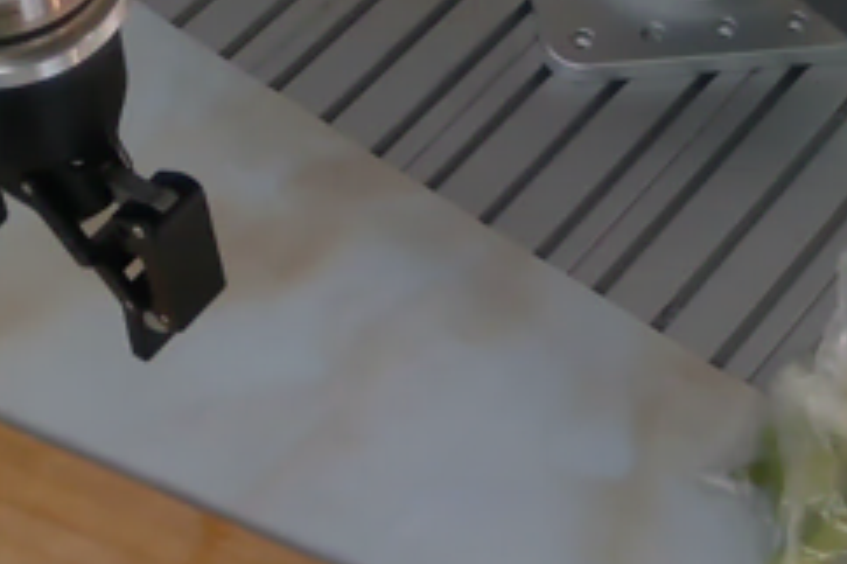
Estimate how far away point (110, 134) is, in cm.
54.5
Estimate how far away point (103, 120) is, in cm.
53.7
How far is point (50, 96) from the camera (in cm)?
51.0
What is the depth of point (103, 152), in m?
0.547
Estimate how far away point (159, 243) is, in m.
0.546
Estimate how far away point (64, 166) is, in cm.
54.7
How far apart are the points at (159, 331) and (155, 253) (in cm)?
6.5
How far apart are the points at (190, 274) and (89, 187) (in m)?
0.053
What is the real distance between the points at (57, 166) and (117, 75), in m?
0.038
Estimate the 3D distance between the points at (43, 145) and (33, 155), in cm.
0.5
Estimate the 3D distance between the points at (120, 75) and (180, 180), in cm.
4.0
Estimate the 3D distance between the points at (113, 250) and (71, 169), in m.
0.041
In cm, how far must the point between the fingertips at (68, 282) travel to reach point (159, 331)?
6.2
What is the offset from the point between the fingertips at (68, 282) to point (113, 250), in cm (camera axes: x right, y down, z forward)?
2.9, -0.5, -7.0
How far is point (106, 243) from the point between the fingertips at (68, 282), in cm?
7.7
